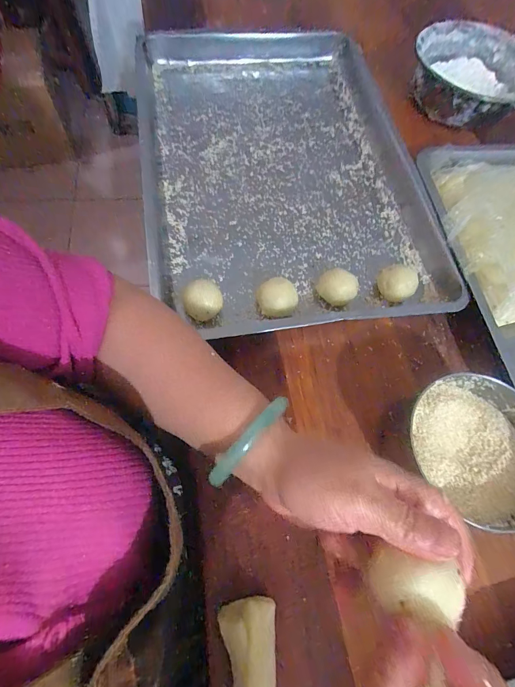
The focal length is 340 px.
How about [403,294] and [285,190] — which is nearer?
[403,294]

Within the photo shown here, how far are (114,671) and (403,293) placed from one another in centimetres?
44.1

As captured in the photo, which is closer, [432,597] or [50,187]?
[432,597]

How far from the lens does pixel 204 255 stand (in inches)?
18.23

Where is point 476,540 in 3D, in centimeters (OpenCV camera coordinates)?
(23.3, 21.0, 35.8)

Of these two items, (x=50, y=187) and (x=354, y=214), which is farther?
(x=354, y=214)

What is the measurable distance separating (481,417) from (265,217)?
0.375 meters

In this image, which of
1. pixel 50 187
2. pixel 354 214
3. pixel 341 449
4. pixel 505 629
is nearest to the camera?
pixel 341 449

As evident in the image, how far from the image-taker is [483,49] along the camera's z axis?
0.596 meters

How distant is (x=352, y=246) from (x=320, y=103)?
12.22 inches

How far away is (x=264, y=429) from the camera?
0.210m

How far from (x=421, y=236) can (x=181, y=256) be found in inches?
13.45

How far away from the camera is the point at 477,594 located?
32.7cm

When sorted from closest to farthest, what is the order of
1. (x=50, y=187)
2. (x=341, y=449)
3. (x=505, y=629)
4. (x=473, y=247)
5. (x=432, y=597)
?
1. (x=432, y=597)
2. (x=341, y=449)
3. (x=505, y=629)
4. (x=50, y=187)
5. (x=473, y=247)

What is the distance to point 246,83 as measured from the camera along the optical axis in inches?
24.81

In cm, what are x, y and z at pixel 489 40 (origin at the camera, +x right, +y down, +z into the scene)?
(40.4, -52.6, 58.6)

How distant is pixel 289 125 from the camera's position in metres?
0.579

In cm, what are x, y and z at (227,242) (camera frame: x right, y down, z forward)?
(-4.3, -14.3, 47.6)

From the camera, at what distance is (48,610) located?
15.4 cm

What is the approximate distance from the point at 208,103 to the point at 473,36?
18.68 inches

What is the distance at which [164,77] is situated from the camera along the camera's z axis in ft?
2.005

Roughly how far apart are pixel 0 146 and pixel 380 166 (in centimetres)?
50.2

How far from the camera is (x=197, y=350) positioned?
257mm
